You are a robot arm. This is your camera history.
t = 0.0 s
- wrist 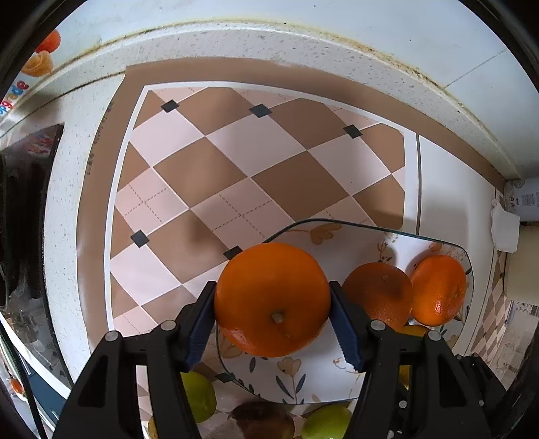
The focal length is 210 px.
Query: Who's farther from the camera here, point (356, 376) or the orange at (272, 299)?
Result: That would be point (356, 376).
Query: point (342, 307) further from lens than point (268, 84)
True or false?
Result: False
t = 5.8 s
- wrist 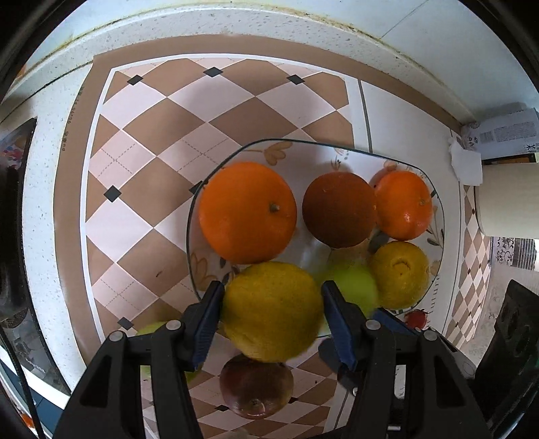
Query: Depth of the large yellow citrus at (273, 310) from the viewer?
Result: The large yellow citrus at (273, 310) sits about 94 millimetres away.
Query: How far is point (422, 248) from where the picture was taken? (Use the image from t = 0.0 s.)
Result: The camera is 146 millimetres from point (422, 248).
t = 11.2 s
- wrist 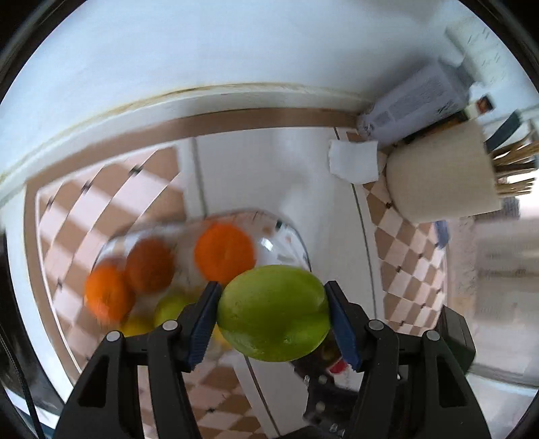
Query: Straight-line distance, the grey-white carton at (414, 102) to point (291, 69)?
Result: Just about 176 millimetres.
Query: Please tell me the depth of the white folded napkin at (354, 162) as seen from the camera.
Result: I'd estimate 309 millimetres.
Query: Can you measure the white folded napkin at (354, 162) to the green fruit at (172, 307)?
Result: Looks like 331 millimetres.
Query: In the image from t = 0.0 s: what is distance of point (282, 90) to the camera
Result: 156 millimetres.
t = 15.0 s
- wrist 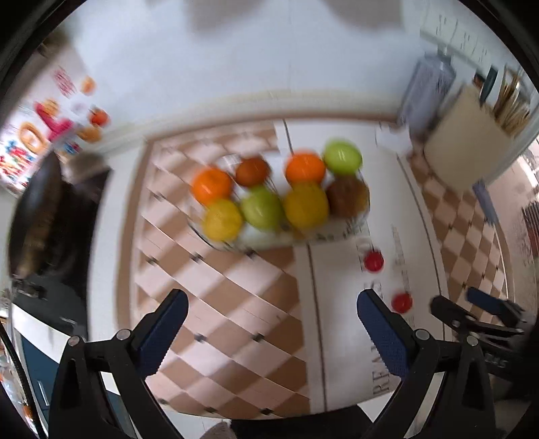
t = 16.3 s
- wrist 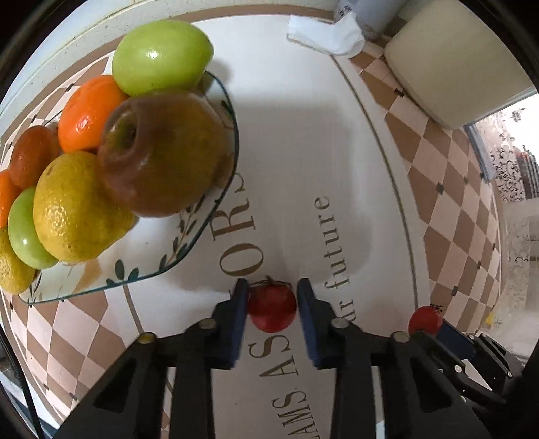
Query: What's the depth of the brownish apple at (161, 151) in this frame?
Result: Looks like 65 millimetres.
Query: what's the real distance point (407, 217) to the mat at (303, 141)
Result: About 113 millimetres.
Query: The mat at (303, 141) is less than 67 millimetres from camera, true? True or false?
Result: False
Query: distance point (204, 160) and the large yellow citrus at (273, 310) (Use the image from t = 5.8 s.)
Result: 129 millimetres or so.
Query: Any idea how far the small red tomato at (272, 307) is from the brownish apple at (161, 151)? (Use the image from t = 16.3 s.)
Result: Estimated: 97 millimetres.
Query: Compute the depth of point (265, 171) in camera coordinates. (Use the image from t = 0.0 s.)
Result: About 157 millimetres.
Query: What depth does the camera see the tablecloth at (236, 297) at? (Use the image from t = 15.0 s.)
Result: It's 279 millimetres away.
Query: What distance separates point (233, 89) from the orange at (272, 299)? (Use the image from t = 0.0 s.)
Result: They're about 173 millimetres apart.
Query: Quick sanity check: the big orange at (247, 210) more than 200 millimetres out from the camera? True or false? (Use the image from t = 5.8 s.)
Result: False
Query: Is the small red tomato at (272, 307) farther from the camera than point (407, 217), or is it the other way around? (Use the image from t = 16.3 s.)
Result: The farther one is point (407, 217).
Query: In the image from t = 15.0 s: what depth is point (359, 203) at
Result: Around 258 millimetres.
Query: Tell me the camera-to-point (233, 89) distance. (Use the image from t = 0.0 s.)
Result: Point (233, 89) sits about 153 millimetres away.
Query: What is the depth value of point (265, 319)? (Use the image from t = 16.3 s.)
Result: The camera is 113 millimetres from point (265, 319).
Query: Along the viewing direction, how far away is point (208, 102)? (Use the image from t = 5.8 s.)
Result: Roughly 156 millimetres.
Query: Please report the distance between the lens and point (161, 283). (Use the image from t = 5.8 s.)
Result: About 156 millimetres.
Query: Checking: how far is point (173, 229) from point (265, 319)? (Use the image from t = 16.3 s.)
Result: Straight line: 75 millimetres.
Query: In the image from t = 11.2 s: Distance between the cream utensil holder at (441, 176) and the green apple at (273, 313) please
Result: Approximately 305 millimetres.
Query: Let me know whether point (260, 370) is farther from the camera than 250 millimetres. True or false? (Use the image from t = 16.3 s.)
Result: False
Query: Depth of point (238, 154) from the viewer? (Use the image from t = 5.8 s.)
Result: 138 millimetres.
